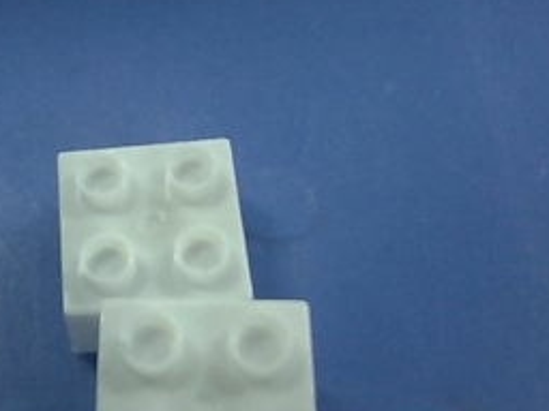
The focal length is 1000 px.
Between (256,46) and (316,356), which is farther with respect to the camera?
(256,46)

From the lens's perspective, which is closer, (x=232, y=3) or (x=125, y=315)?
(x=125, y=315)

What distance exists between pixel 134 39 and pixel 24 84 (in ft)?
0.086

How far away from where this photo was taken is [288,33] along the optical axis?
22.1cm

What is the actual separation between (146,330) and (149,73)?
7.8 cm

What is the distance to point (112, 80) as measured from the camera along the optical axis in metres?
0.212

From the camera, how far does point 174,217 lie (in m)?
0.176

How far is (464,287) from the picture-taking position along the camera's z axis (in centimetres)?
19.6

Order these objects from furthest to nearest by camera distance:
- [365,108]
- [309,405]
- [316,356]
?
[365,108] > [316,356] > [309,405]

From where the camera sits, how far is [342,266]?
0.644 feet

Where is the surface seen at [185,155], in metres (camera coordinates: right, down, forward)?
(-0.016, -0.009, 0.181)

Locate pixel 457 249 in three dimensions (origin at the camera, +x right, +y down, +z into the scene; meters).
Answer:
(0.035, 0.008, 0.200)

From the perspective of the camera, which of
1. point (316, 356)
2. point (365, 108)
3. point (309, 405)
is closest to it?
point (309, 405)

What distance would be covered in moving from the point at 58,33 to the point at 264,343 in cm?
9.9

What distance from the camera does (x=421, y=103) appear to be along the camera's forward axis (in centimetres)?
21.5

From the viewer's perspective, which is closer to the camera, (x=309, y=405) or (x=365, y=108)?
(x=309, y=405)

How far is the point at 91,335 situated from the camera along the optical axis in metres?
0.173

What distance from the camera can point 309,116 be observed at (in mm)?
211

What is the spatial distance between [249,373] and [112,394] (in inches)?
0.80

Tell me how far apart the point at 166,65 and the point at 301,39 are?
3.0 cm

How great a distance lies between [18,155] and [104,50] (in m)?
0.032

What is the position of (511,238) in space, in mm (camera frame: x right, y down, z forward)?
(45, 6, 202)

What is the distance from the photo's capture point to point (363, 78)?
217 mm
